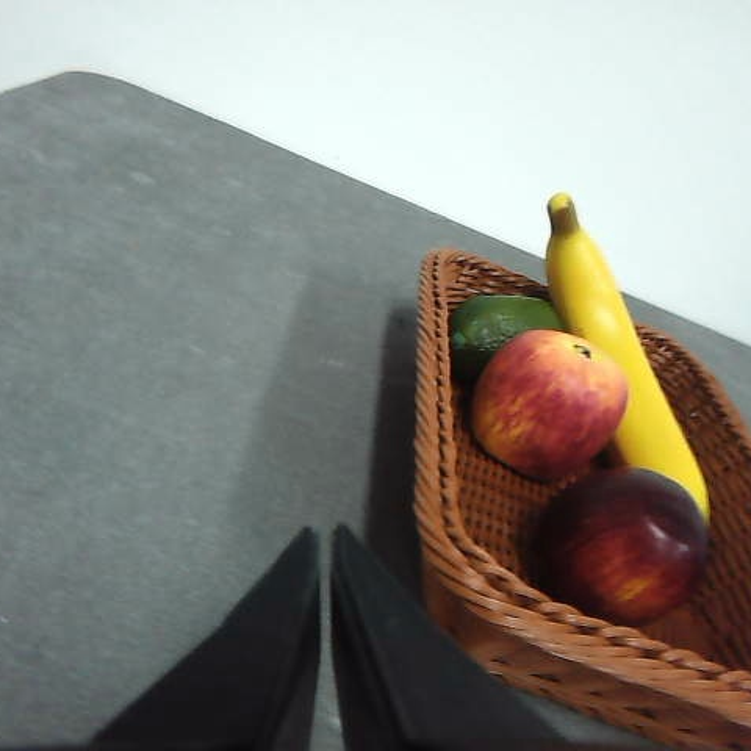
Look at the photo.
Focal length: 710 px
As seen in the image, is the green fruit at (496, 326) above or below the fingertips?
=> above
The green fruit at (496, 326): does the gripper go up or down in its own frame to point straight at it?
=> down
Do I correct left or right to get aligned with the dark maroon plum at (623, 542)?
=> right
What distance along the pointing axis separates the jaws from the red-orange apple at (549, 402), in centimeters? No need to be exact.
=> 20 cm
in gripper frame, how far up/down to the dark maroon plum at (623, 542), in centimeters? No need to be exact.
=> 8 cm down
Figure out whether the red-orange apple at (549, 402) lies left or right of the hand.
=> right
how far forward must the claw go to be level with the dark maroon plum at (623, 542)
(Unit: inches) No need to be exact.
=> 5 in
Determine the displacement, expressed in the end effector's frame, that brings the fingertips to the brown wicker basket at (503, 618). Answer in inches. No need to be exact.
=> 2 in right, then 3 in down, then 3 in forward
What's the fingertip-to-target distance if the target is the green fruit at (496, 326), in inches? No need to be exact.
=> 11 in
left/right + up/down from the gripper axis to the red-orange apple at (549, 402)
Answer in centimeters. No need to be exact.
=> 10 cm right, then 6 cm down
